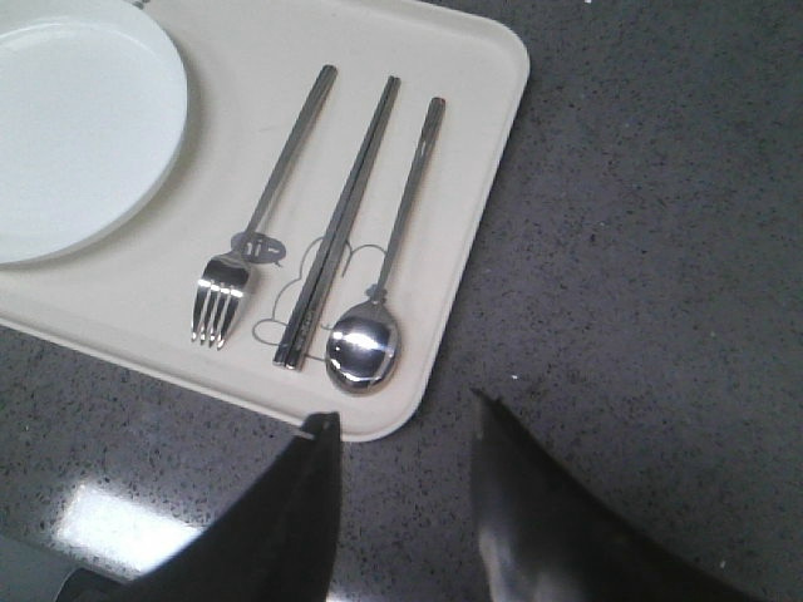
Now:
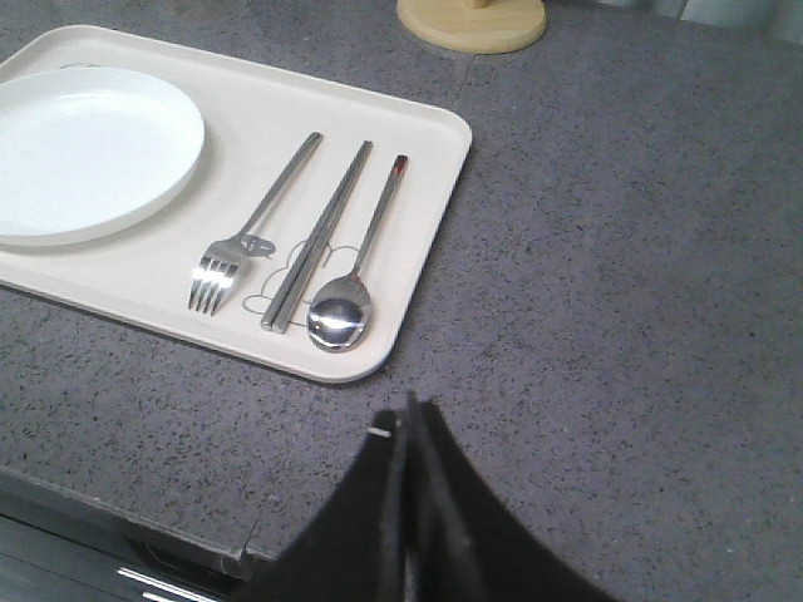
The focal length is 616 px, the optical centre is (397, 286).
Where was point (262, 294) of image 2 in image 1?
[274, 317]
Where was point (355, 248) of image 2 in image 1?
[381, 248]
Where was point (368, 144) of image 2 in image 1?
[394, 83]
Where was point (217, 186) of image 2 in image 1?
[213, 158]
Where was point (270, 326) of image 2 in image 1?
[284, 363]
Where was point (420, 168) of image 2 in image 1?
[461, 117]
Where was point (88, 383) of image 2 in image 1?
[95, 437]
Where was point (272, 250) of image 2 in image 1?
[282, 253]
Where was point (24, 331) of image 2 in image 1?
[20, 372]
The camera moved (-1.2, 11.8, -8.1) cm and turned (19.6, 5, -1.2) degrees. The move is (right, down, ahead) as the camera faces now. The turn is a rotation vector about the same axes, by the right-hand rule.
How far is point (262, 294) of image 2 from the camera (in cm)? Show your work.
Same point in image 1: (274, 317)
Lens distortion: small
Corrected for the turn = (274, 317) rotated by (-19.6, -5, 1.2) degrees = (201, 541)
Parallax in y = 541 - 294 = 247 px
Pixels from centre = 541 - 286 = 255 px
Depth = (focal length × move down - pixels from centre × move ahead) / parallax = (616 × 11.8 - 255 × (-8.1)) / 247 = (7268.8 - (-2065.5)) / 247 = 9334.3 / 247 = 37.8 cm
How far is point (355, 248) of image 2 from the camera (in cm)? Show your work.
Same point in image 1: (381, 248)
Lens distortion: small
Corrected for the turn = (381, 248) rotated by (-19.6, -5, 1.2) degrees = (323, 463)
Parallax in y = 463 - 248 = 215 px
Pixels from centre = 463 - 286 = 177 px
Depth = (focal length × move down - pixels from centre × move ahead) / parallax = (616 × 11.8 - 177 × (-8.1)) / 215 = (7268.8 - (-1433.7)) / 215 = 8702.5 / 215 = 40.5 cm
